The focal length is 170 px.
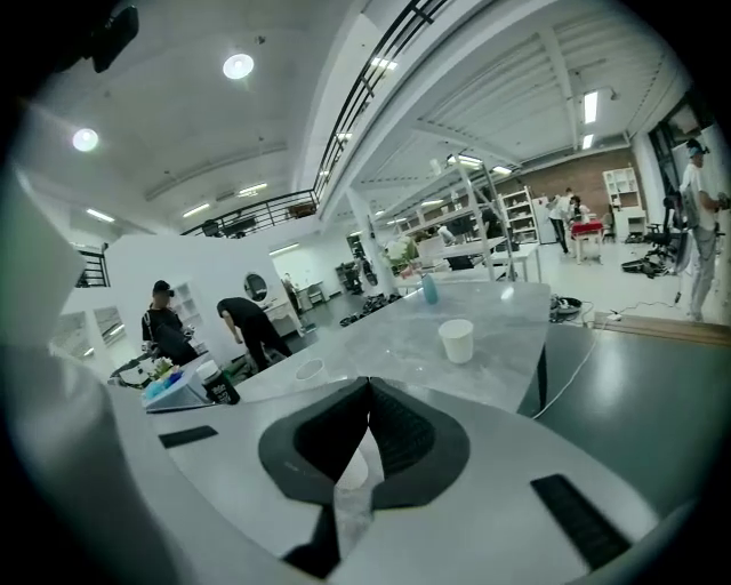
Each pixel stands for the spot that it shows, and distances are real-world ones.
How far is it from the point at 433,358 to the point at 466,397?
13.5 cm

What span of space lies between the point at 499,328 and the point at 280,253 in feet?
19.424

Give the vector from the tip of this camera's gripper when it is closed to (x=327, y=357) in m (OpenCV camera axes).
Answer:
(-0.139, 0.156, 0.457)

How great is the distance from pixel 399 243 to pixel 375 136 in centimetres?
221.1

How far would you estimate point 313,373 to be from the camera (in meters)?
0.381

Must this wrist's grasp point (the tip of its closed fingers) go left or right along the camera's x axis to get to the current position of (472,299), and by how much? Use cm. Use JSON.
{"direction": "right", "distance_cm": 38.4}

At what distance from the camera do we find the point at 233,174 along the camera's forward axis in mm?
4681

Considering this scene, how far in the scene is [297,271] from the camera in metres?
5.349

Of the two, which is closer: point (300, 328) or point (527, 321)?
point (527, 321)

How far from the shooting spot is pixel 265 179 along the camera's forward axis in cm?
606.2

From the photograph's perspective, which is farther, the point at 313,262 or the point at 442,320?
the point at 313,262

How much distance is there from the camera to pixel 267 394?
0.439 meters

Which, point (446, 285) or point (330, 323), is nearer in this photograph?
point (446, 285)

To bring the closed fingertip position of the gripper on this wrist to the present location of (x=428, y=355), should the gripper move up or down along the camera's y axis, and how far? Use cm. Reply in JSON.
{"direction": "down", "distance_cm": 9.1}

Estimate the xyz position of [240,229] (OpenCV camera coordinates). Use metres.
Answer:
(-3.770, -1.957, 4.147)

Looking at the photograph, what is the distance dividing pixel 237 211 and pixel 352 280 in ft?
13.504

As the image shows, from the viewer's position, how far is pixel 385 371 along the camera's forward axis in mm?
394

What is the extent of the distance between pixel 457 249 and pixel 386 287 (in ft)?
5.219

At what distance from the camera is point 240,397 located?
17.96 inches

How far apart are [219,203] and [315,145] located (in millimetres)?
4681

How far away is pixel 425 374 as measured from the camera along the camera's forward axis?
0.339 m

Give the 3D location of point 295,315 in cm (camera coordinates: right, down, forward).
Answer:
(-146.3, 38.9, 321.4)

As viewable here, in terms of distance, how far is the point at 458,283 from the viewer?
31.18 inches

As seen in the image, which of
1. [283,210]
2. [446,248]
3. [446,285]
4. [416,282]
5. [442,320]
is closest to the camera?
[442,320]

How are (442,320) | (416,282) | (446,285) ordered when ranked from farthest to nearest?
1. (416,282)
2. (446,285)
3. (442,320)

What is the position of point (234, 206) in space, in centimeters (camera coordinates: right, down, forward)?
(-568.7, -379.0, 567.3)

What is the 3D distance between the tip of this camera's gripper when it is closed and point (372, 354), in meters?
0.399
